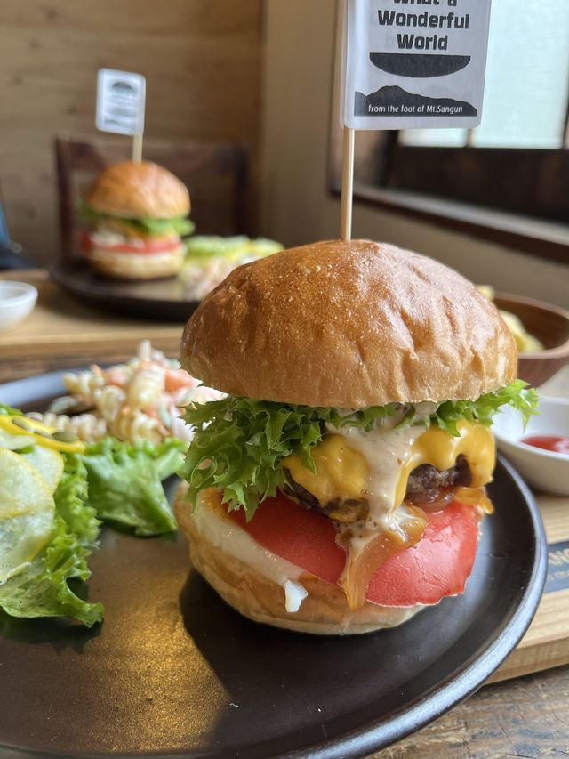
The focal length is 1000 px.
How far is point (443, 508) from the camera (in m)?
0.33
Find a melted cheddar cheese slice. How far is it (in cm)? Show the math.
Position in the image: (358, 468)
Edge pixels: (294, 480), (493, 448)
Span in the image = sqrt((493 - 294)^2 + (480 - 448)^2) = 202 px
Physical span ≈ 6.3 cm
Depth = focal length * physical span / span in the image = 1000 * 6.3 / 202 = 31.2 cm
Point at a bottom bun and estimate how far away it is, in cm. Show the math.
Position in the image: (264, 587)
Edge pixels: (177, 516), (394, 626)
Span in the image = sqrt((394 - 177)^2 + (626 - 516)^2) = 243 px
Physical span ≈ 7.7 cm
Depth = focal length * physical span / span in the image = 1000 * 7.7 / 243 = 31.7 cm
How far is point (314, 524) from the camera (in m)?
0.32
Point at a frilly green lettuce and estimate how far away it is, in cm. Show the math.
Position in the image: (292, 428)
Edge pixels: (186, 460), (535, 393)
Span in the image = sqrt((535 - 186)^2 + (460 - 393)^2) = 355 px
Physical span ≈ 11.1 cm
Depth = focal length * physical span / span in the image = 1000 * 11.1 / 355 = 31.3 cm
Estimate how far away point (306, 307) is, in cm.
30.0
